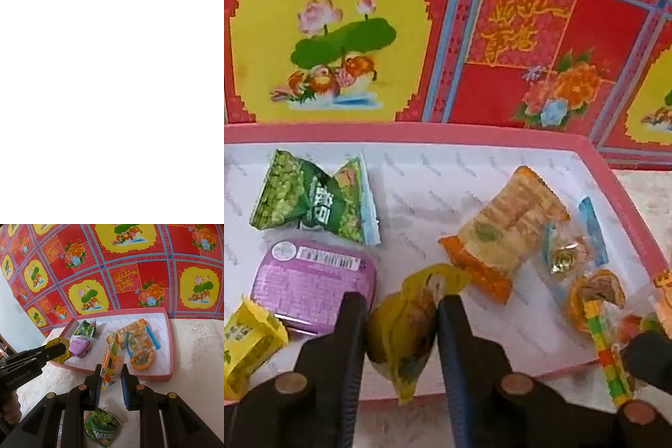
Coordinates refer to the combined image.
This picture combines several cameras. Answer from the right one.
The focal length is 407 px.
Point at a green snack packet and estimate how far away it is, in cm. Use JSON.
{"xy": [315, 199], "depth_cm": 21.1}
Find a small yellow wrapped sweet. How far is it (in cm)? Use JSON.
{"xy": [239, 346], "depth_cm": 16.0}
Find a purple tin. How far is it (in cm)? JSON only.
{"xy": [315, 289], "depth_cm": 18.8}
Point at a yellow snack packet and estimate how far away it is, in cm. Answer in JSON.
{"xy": [408, 336], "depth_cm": 10.4}
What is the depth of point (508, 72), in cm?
25.4
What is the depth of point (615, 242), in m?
0.260
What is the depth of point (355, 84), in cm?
24.2
